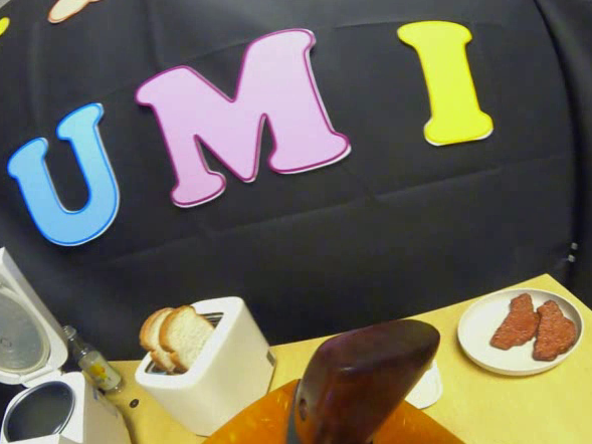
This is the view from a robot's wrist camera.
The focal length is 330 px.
Pixel x=485, y=306 sits 0.460 metres from the camera.
Pixel x=170, y=59 sits 0.534 metres from the camera.
Pixel x=354, y=417 sits 0.064 metres from the camera.
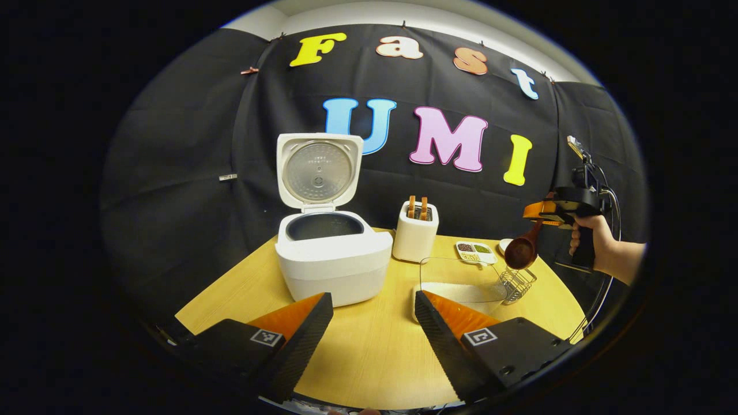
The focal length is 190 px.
Pixel x=328, y=259 sits 0.286 metres from the camera.
Pixel x=381, y=240 sits 0.344 metres from the camera.
Pixel x=261, y=166 sits 0.809 metres from the camera.
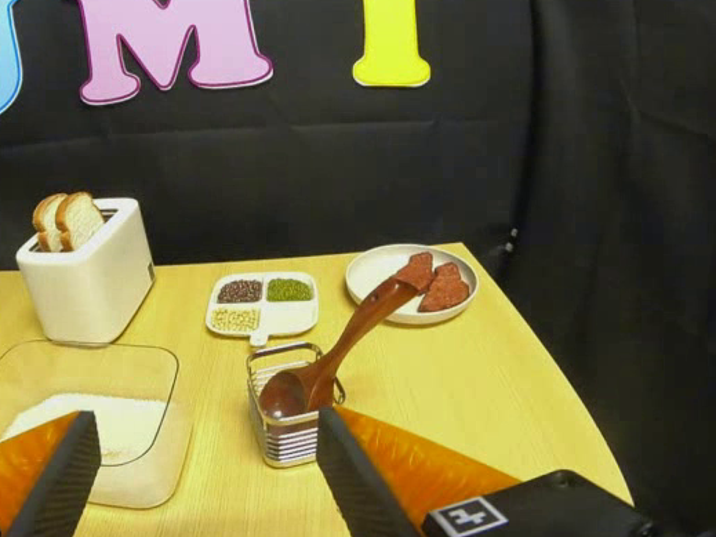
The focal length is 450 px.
Pixel x=273, y=272 sits 0.715 metres from the camera.
Pixel x=526, y=191 sits 1.014 metres from the camera.
Pixel x=220, y=447 sits 0.401 metres from the camera.
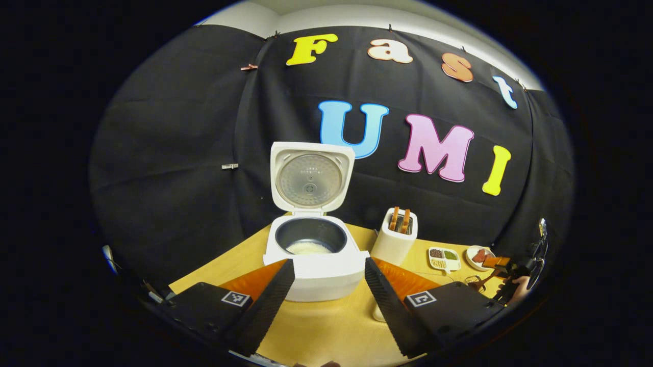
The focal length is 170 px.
Pixel x=265, y=219 sits 0.996 metres from the camera.
Pixel x=367, y=224 sits 0.796 metres from the camera.
Pixel x=247, y=257 sits 0.483 metres from the camera.
